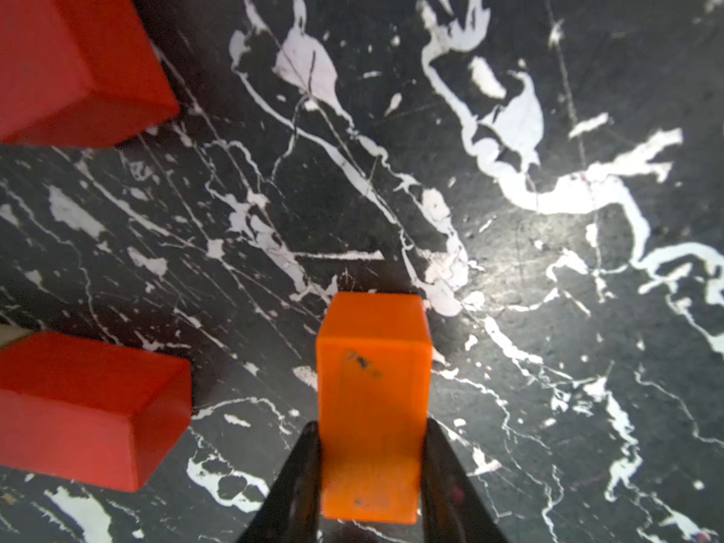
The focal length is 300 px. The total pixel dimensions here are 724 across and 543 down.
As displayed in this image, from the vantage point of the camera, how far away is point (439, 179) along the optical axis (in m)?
0.089

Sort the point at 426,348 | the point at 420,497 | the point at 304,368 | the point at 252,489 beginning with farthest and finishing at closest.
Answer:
the point at 252,489, the point at 304,368, the point at 420,497, the point at 426,348

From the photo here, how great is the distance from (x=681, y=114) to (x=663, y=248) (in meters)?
0.035

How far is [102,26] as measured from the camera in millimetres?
71

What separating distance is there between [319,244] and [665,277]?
0.109 metres

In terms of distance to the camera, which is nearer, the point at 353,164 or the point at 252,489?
the point at 353,164

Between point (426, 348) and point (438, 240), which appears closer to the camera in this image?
point (426, 348)

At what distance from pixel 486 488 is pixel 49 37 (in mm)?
181

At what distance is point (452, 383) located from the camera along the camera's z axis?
0.110 metres

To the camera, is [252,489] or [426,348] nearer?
[426,348]

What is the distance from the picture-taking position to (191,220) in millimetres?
101

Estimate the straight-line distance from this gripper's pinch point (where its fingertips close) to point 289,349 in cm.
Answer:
4.1

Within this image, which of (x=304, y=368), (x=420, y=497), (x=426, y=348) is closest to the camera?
(x=426, y=348)

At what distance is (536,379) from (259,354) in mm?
100

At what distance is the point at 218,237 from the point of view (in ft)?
0.334

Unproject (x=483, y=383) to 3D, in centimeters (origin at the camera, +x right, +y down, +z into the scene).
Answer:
(4.4, 3.8, 10.9)

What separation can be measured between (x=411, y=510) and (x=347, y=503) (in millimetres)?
18

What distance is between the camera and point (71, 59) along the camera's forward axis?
6.4 cm

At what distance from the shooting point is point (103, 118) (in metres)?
0.076

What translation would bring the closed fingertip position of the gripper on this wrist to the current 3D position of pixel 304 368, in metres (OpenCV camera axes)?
(-0.025, -0.016, 0.018)

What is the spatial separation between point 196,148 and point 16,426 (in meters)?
0.098

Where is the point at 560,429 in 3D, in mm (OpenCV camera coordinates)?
(74, 55, 111)

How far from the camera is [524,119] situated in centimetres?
8.2

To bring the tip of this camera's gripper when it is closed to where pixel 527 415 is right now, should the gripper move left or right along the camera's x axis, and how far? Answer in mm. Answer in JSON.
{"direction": "right", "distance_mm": 57}

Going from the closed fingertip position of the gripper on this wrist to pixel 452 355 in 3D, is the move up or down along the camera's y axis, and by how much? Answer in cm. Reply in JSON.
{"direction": "up", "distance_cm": 2.1}

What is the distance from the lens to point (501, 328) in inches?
3.99

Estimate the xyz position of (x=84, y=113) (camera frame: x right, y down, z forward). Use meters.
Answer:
(-0.063, -0.034, 0.071)
